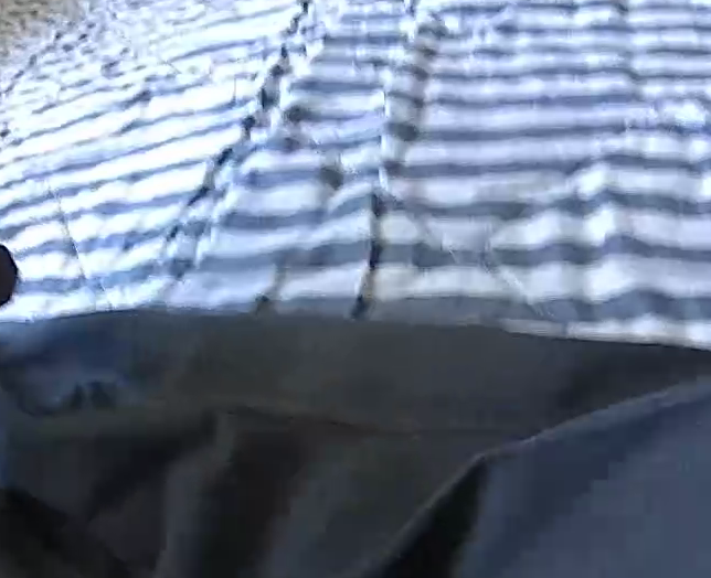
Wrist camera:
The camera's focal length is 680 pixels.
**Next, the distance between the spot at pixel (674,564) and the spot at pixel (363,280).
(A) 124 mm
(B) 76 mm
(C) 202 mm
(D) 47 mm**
(A)

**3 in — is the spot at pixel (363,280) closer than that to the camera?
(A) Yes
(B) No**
(B)

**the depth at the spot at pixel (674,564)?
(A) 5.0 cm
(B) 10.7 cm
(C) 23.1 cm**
(B)

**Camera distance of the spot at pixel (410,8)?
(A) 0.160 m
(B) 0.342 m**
(B)

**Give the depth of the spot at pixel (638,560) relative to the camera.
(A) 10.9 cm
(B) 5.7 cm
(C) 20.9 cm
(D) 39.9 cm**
(A)

